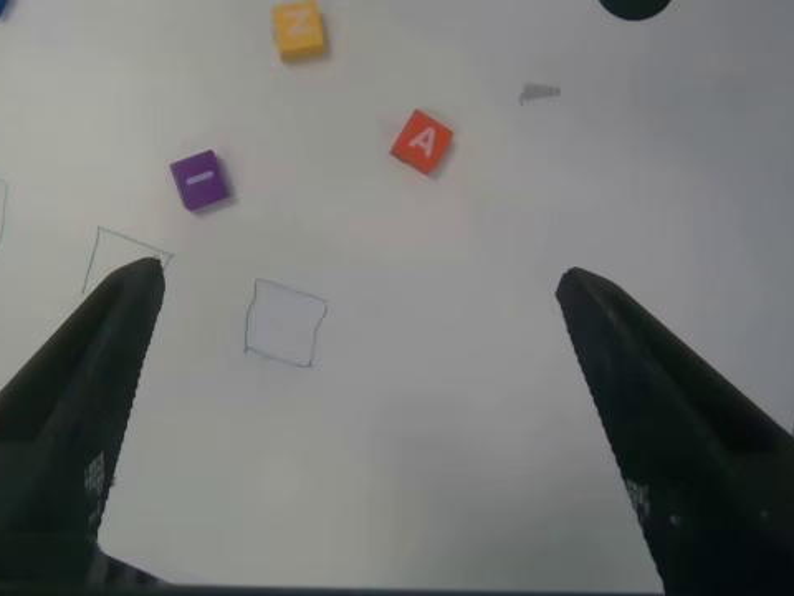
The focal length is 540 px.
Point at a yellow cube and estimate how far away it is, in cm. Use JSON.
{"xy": [291, 40], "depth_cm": 34.5}
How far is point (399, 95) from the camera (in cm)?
36.4
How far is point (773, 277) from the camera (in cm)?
37.2
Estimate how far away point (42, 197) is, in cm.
35.7
